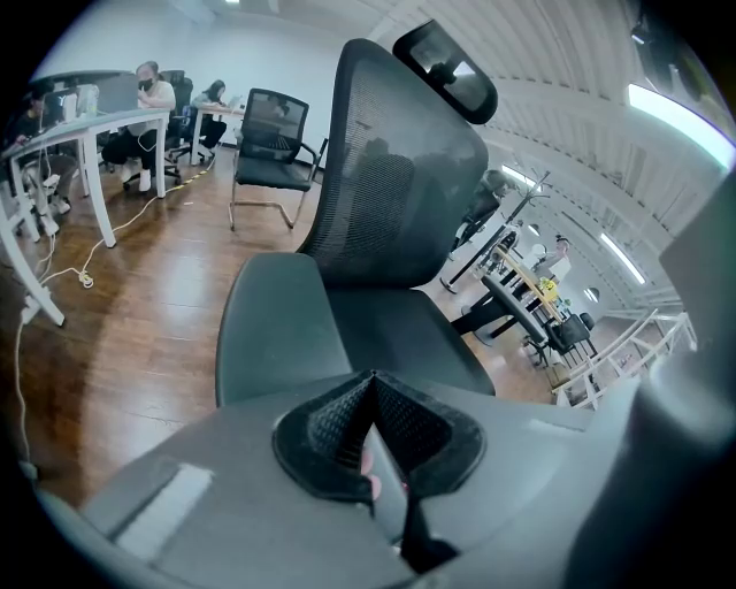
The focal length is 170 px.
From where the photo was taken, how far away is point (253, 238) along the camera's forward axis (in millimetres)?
989

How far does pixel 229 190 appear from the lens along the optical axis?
47.63 inches

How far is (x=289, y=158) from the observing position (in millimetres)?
1033

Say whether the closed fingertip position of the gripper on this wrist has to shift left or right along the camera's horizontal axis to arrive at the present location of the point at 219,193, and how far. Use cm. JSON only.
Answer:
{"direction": "left", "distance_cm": 131.4}

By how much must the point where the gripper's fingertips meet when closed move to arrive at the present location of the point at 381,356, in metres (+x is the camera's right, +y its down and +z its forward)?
(0.018, 0.082, 0.238)

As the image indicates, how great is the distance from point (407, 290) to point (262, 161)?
1279 millimetres

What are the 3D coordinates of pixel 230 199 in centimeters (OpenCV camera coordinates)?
(-116.1, -77.1, 113.4)

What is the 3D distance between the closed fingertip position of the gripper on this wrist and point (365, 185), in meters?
0.282

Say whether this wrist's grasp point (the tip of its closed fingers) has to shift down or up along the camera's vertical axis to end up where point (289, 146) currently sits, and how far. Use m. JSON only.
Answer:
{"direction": "up", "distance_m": 1.093}

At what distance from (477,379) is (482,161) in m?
0.581

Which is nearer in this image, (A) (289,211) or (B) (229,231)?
(B) (229,231)

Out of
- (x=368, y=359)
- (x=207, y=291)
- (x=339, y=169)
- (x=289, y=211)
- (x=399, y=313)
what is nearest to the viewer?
(x=339, y=169)

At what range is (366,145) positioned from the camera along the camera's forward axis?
0.226 m

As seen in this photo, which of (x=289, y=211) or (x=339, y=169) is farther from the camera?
(x=289, y=211)

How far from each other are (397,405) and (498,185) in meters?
1.547

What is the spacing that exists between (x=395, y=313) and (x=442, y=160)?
375 millimetres

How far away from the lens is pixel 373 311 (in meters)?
0.422

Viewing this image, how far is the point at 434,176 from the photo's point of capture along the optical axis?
314mm

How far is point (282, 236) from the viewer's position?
44.04 inches

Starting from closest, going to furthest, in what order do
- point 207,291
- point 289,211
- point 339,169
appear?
point 339,169 < point 207,291 < point 289,211

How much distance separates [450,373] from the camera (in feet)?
1.261

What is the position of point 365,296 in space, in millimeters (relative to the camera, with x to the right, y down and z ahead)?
(-9, 13, 444)

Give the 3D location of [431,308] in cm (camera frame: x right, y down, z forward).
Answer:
(19.6, 5.5, 52.1)

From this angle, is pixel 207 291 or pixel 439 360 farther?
pixel 207 291

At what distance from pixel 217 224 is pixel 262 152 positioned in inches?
23.46

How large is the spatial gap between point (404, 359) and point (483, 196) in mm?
1365

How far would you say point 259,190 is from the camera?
139.5 centimetres
